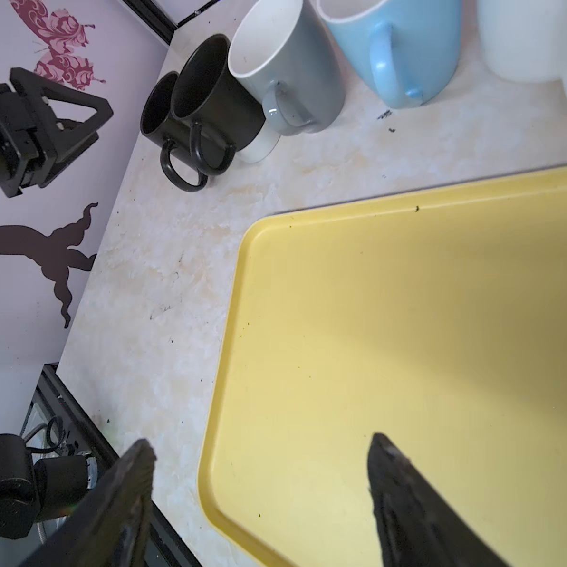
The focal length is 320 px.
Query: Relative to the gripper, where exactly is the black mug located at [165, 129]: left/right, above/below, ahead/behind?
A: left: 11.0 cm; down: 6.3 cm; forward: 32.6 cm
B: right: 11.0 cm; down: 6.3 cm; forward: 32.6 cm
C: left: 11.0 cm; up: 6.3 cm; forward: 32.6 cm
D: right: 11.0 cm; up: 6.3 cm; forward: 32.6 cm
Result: C: left: 11.0 cm; up: 6.3 cm; forward: 32.6 cm
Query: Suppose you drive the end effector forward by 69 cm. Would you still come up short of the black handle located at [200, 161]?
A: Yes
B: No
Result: B: No
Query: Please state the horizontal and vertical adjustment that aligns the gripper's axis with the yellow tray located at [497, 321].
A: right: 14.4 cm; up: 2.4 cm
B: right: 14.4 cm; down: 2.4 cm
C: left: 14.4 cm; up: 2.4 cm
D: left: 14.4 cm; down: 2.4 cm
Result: B: right: 14.4 cm; down: 2.4 cm
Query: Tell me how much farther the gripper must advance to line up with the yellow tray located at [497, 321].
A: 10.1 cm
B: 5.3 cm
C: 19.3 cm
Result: A: 10.1 cm
